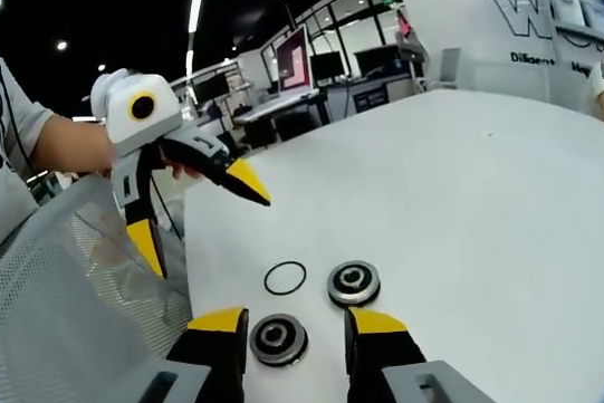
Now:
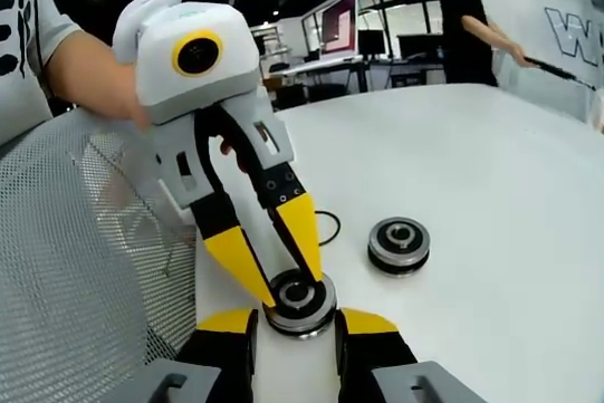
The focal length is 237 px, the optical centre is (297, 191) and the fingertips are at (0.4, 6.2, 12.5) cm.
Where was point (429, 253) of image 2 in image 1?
[380, 286]
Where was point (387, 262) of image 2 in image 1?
[344, 302]
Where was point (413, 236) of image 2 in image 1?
[363, 276]
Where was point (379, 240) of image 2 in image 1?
[335, 285]
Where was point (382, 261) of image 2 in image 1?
[339, 301]
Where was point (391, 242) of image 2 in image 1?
[345, 286]
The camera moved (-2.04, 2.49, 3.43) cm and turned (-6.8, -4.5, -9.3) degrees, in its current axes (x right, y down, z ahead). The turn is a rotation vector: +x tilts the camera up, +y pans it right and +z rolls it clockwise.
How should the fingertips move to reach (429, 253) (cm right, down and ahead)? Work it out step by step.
Match in image 1: (380, 286)
Lens distortion: too large to triangulate
Estimated depth ≈ 13.2 cm
Right of the camera ≈ 8.5 cm
Down from the camera ≈ 4.0 cm
Offset = (right, down, depth) - fingertips = (8.5, 4.0, 13.2) - (0.4, 6.2, 12.5) = (8.1, -2.2, 0.7) cm
Is that point where the fingertips would close? no
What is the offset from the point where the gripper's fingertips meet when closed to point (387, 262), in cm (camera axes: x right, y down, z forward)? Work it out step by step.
Match in image 1: (344, 302)
Lens distortion: too large to triangulate
Estimated depth ≈ 13.3 cm
Right of the camera ≈ 5.6 cm
Down from the camera ≈ 4.4 cm
Offset = (right, down, depth) - fingertips = (5.6, 4.4, 13.3) - (0.4, 6.2, 12.5) = (5.2, -1.8, 0.8) cm
Is that point where the fingertips would close? no
